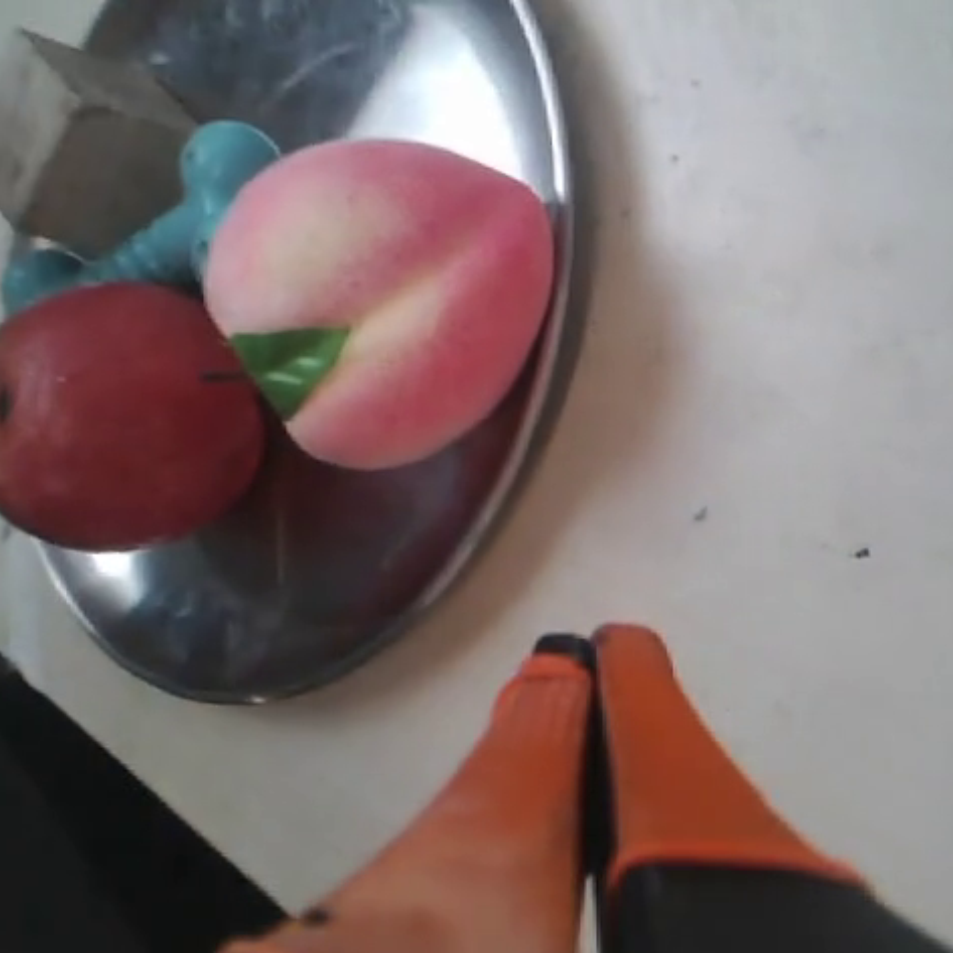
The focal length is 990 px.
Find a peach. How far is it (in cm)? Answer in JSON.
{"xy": [393, 260], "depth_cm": 19.7}
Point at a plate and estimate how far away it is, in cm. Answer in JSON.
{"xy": [264, 605], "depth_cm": 28.7}
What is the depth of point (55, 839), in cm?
33.8
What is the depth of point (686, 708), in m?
0.097
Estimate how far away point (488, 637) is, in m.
0.261
